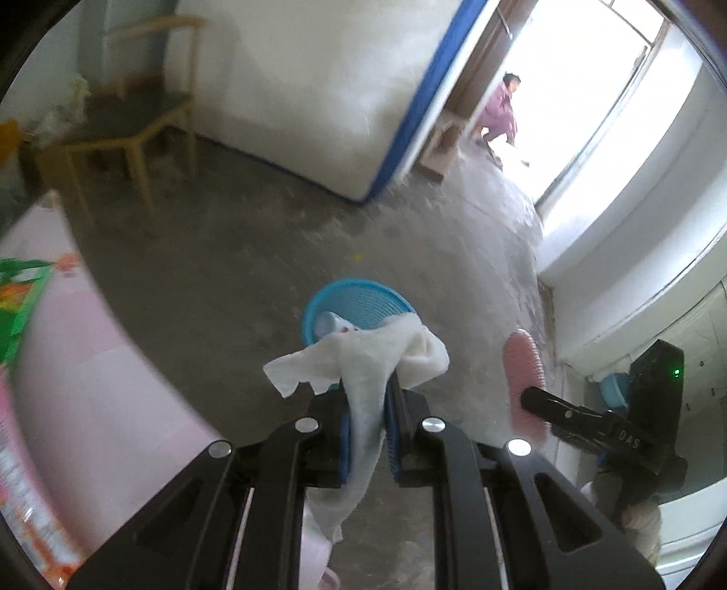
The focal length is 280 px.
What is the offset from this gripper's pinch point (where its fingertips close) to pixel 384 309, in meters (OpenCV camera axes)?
(0.046, -0.023, 0.495)

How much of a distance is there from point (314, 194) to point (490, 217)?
40.23 inches

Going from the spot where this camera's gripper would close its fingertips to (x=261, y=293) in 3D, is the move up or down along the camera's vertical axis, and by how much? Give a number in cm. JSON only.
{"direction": "up", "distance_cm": 6.4}

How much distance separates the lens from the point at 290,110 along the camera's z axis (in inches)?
34.06

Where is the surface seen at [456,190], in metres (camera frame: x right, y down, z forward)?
(0.549, -0.672, 1.482)

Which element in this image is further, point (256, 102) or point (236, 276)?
point (256, 102)

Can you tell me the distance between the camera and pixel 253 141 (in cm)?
101.4

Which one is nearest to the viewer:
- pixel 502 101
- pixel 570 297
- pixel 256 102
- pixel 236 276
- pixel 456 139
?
pixel 236 276

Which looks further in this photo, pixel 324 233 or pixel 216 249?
pixel 324 233

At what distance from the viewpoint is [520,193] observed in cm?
195.5

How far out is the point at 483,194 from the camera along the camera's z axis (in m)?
1.597

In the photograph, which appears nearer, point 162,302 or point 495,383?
point 162,302

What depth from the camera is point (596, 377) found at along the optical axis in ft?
3.088

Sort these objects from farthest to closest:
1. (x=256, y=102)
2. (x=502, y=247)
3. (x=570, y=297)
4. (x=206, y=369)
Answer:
(x=502, y=247) > (x=570, y=297) > (x=256, y=102) > (x=206, y=369)

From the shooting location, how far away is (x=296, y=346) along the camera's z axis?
0.708 meters

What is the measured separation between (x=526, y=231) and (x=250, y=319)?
5.558 ft

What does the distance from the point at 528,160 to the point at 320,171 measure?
270.8 cm

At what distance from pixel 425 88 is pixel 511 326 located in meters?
0.945

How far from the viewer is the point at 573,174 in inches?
60.42

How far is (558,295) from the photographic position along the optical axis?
121.7 centimetres

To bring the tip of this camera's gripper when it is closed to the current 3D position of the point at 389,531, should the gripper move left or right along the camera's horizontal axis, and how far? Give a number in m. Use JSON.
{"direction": "right", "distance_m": 0.062}

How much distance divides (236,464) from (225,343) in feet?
2.193

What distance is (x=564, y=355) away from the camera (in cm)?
99.5

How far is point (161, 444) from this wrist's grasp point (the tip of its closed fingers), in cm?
16.1

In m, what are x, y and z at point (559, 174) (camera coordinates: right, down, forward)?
(1.600, -1.060, 1.682)

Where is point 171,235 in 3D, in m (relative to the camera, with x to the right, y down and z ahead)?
(-0.644, -0.229, 0.750)
